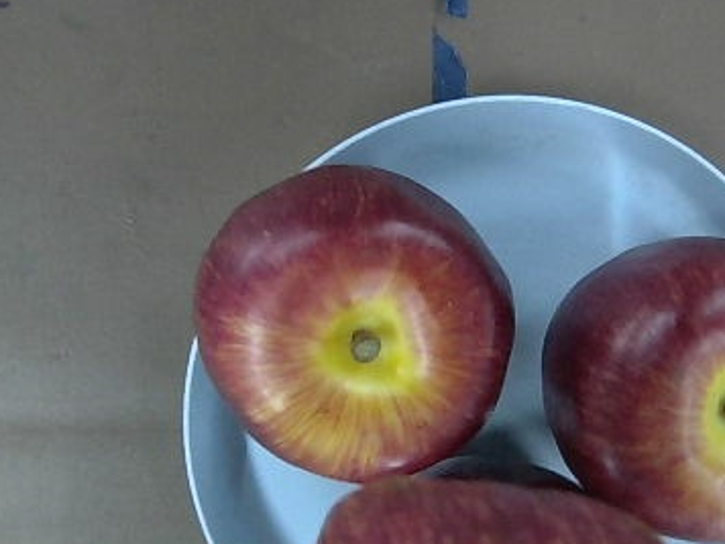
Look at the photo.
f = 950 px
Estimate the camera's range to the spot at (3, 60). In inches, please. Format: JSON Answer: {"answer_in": 10.9}
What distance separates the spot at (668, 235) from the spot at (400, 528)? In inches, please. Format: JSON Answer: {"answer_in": 6.9}
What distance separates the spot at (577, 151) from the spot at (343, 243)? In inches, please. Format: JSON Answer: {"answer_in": 3.6}
